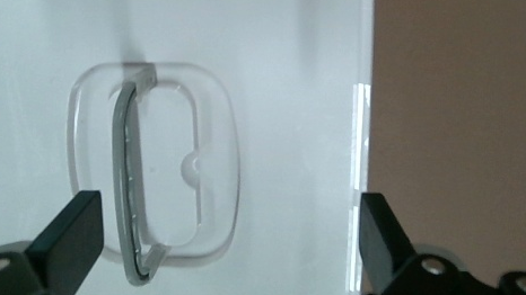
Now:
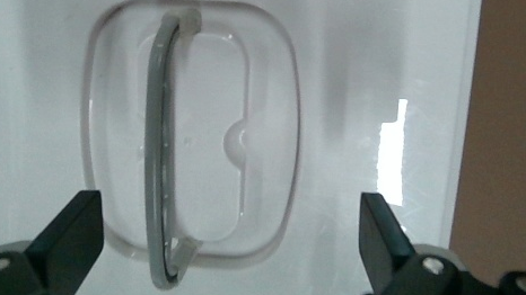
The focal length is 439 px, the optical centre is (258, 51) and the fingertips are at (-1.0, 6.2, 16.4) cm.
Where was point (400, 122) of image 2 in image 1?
[315, 147]
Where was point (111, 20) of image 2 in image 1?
[86, 80]
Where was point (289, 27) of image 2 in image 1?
[224, 80]
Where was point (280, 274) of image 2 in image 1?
[234, 270]
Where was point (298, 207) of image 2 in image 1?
[242, 217]
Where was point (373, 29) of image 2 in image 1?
[289, 78]
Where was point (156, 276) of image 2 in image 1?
[130, 275]
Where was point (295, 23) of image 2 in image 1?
[228, 76]
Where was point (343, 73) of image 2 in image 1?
[269, 112]
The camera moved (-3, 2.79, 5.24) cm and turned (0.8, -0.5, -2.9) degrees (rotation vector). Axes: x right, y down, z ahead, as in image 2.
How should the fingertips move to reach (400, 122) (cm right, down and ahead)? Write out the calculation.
Same point in image 1: (315, 147)
Lens distortion: small
With the camera's turn undone = (315, 147) rotated by (-0.8, 0.5, 2.9) degrees = (314, 156)
Disparity in x = 314 - 400 = -86 px
Pixels from centre = 314 - 258 = 56 px
Depth = (focal length · move right - pixels from centre · move ahead) / disparity = (439 · (-3) - 56 · 5.24) / (-86) = (-1317 - 293.44) / (-86) = -1610.44 / (-86) = 18.7 cm
Right of the camera = (x - centre x) · depth / focal length = (400 - 258) · 18.7 / 439 = 6.0 cm
Down from the camera = (y - centre y) · depth / focal length = (122 - 51) · 18.7 / 439 = 3.0 cm
Offset = (right, down, depth) - fingertips = (6.0, 3.0, 18.7) - (-1.0, 6.2, 16.4) = (7.0, -3.2, 2.3) cm
Would closing now pinch that exact spot? no
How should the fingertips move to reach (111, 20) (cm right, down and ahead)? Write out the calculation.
Same point in image 1: (86, 80)
Lens distortion: small
With the camera's turn undone = (86, 80) rotated by (-0.8, 0.5, 2.9) degrees = (89, 77)
Disparity in y = 77 - 20 = 57 px
Pixels from centre = 77 - 51 = 26 px
Depth = (focal length · move down - pixels from centre · move ahead) / disparity = (439 · 2.79 - 26 · 5.24) / 57 = (1224.81 - 136.24) / 57 = 1088.57 / 57 = 19.1 cm
Right of the camera = (x - centre x) · depth / focal length = (111 - 258) · 19.1 / 439 = -6.4 cm
Down from the camera = (y - centre y) · depth / focal length = (20 - 51) · 19.1 / 439 = -1.3 cm
Offset = (right, down, depth) - fingertips = (-6.4, -1.3, 19.1) - (-1.0, 6.2, 16.4) = (-5.4, -7.5, 2.7) cm
Would closing now pinch that exact spot? no
